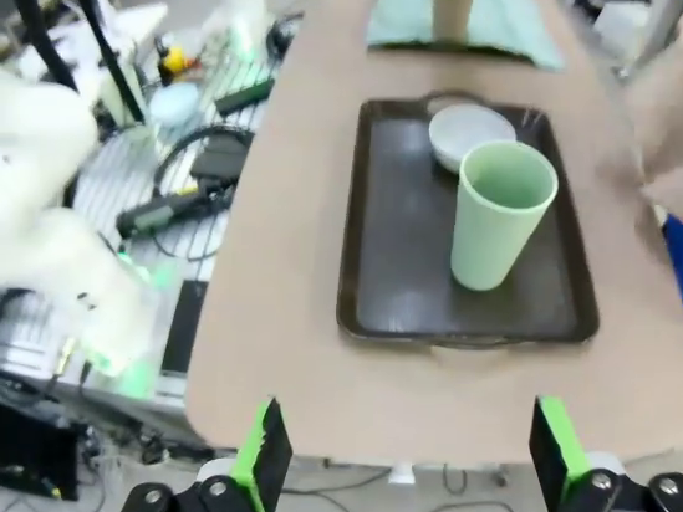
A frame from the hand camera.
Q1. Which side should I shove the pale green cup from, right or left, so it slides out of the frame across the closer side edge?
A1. Left.

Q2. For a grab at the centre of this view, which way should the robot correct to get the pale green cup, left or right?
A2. Right.

